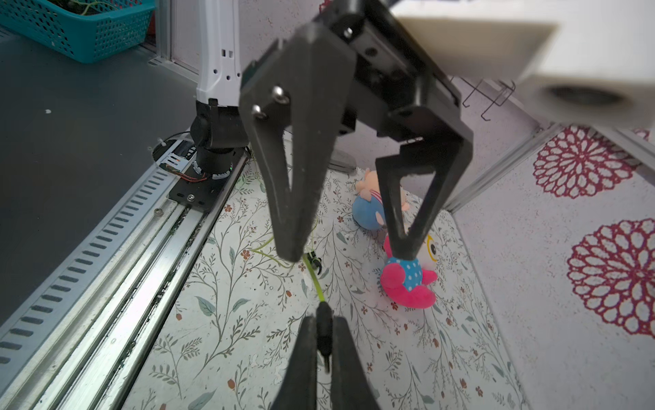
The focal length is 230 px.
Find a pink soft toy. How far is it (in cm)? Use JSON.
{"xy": [406, 278], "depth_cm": 45.6}
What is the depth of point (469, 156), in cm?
14.0
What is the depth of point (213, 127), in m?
0.347
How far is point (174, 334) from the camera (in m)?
0.292
